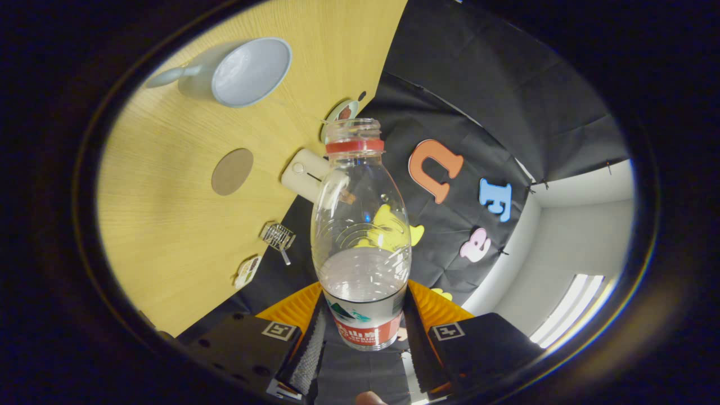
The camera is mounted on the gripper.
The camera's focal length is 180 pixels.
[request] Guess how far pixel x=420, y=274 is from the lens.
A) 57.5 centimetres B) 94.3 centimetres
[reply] B)
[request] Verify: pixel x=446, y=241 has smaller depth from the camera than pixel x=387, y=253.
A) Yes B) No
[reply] B)
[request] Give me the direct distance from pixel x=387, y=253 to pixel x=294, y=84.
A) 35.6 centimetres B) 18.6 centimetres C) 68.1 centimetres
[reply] A)
